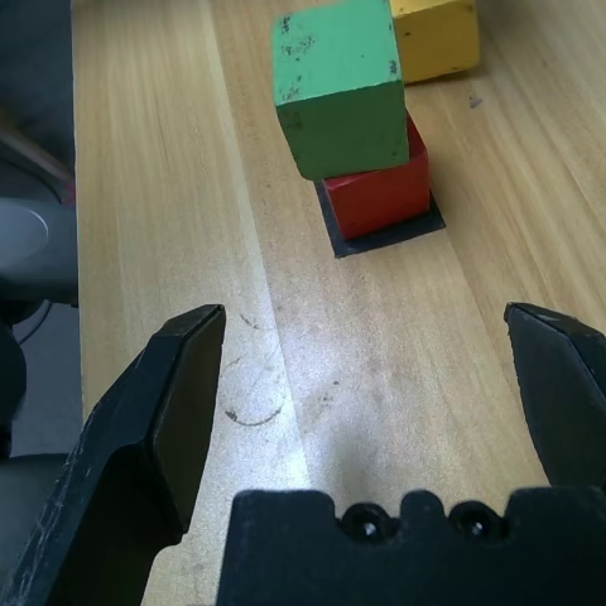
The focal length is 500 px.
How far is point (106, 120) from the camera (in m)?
0.276
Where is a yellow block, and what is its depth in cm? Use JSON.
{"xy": [437, 30], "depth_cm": 22.3}
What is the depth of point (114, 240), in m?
0.242
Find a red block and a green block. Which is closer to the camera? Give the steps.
Red block: pixel (373, 201), depth ≈ 19.5 cm
Green block: pixel (336, 56), depth ≈ 15.2 cm
Compare the depths: 15.2 < 19.5
Closer: green block
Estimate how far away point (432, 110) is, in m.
0.236
